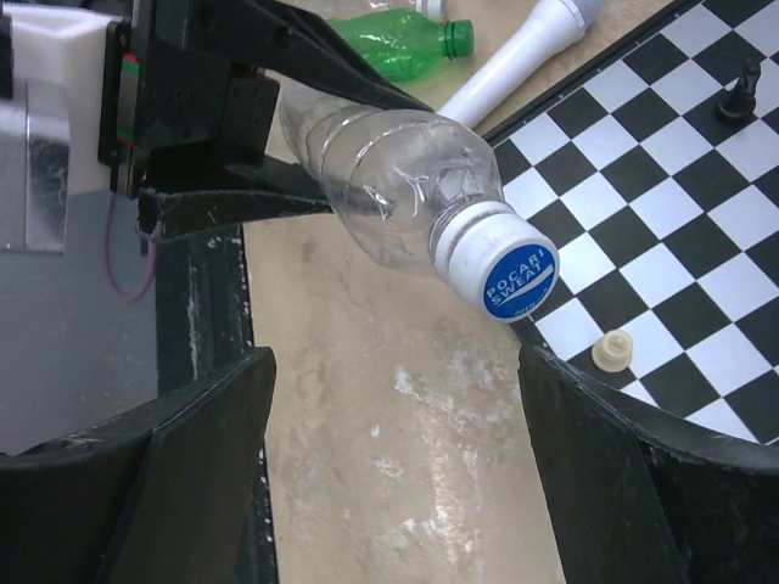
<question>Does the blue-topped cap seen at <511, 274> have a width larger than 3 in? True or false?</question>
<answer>false</answer>
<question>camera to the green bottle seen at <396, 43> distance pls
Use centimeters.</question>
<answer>43.9 cm</answer>
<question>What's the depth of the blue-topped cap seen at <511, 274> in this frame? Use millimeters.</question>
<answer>131 mm</answer>
